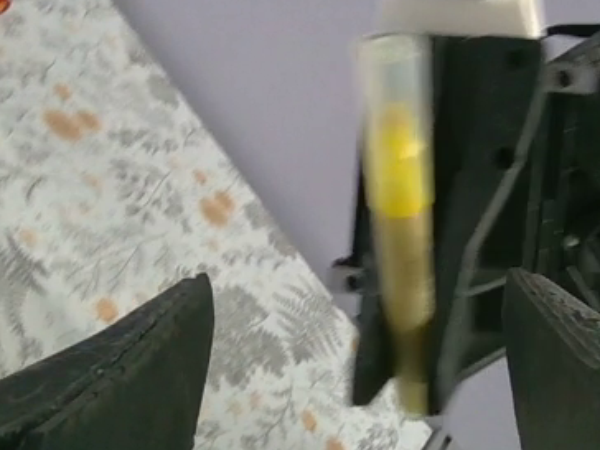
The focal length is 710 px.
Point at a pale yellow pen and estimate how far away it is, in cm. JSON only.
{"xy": [396, 53], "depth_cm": 13.2}
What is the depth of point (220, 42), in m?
0.91
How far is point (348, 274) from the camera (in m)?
0.26
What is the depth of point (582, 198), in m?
0.32
